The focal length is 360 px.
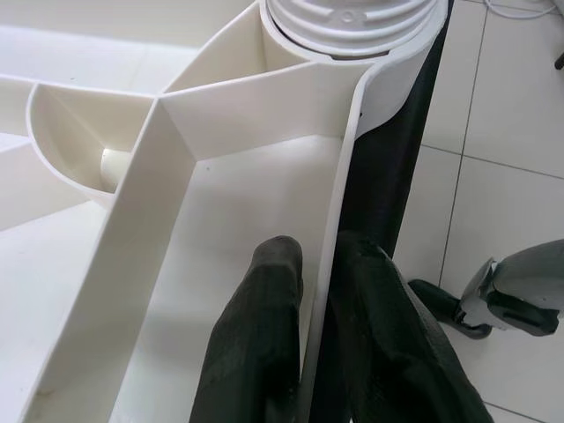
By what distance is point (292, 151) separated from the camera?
16.4cm

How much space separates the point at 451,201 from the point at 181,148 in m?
0.864

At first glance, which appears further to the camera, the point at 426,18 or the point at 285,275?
the point at 426,18

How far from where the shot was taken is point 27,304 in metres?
0.150

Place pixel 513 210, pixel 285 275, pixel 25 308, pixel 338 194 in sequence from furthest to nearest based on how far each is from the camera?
pixel 513 210 > pixel 25 308 > pixel 338 194 > pixel 285 275

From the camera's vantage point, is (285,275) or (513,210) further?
(513,210)

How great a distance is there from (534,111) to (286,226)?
1.041 m

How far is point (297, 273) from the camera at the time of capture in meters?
0.079

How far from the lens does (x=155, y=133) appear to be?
14.5 cm

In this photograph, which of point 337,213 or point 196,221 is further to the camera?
point 196,221

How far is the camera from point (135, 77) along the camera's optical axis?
8.14 inches

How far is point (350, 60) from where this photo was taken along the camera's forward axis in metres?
0.130

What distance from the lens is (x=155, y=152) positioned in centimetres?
14.5

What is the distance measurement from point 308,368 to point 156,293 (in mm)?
86

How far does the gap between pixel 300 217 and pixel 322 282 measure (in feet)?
0.220

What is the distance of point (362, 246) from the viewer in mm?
82

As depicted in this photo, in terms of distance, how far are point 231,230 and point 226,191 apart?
1.9 centimetres

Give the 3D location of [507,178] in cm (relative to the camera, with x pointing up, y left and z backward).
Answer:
(8.2, -53.9, -89.0)

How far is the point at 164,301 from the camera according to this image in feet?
0.462

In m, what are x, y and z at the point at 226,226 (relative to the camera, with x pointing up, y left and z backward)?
(-0.006, 0.025, -0.152)

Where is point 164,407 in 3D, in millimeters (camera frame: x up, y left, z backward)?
(-67, 42, -125)

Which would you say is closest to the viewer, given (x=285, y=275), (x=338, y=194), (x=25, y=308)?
(x=285, y=275)

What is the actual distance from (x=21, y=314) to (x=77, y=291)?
66 mm
